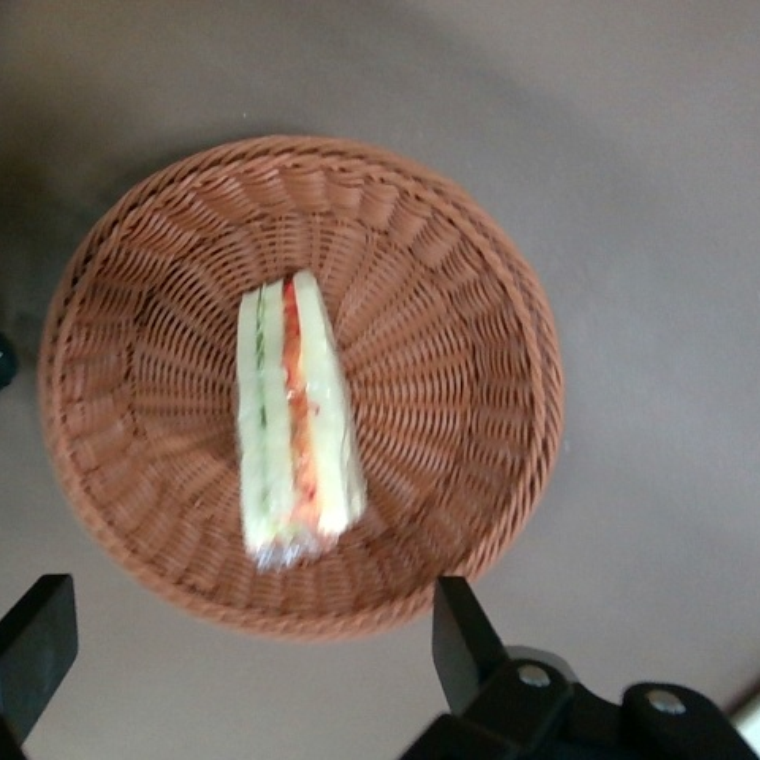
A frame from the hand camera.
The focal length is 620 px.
Horizontal position check: is the sandwich near (298,418) right or left of the basket near (459,285) in the image?
left
Measured from the basket near (459,285), is the sandwich near (298,418) up or down in the camera frame?
down
